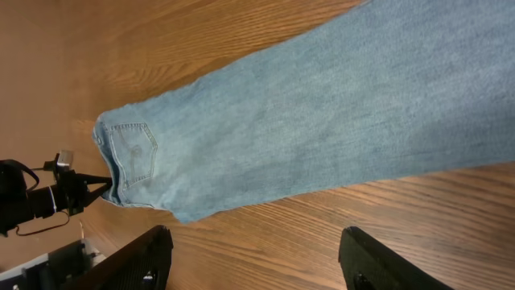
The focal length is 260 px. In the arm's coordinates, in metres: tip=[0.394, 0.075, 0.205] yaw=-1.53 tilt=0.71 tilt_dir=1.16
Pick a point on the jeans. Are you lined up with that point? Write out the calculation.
Jeans: pixel (372, 101)
Going straight down, the gripper lands at: (386, 155)
Gap right in the picture ≈ -0.017 m
Gap up in the picture ≈ 0.055 m
Picture right, in the arm's axes = (cos(yaw), sin(yaw)) = (cos(-1.53), sin(-1.53)) = (0.041, -0.999)
Picture up, in the arm's axes = (-sin(yaw), cos(yaw)) = (0.999, 0.041)
Move = gap right * picture right + gap up * picture up = -0.017 * (0.041, -0.999) + 0.055 * (0.999, 0.041) = (0.054, 0.019) m
Target = tip + move = (0.394, 0.075) + (0.054, 0.019) = (0.448, 0.094) m
Length of the move = sqrt(0.054^2 + 0.019^2) = 0.057 m
Lined up (within 0.02 m)? 0.057 >= 0.02, so no
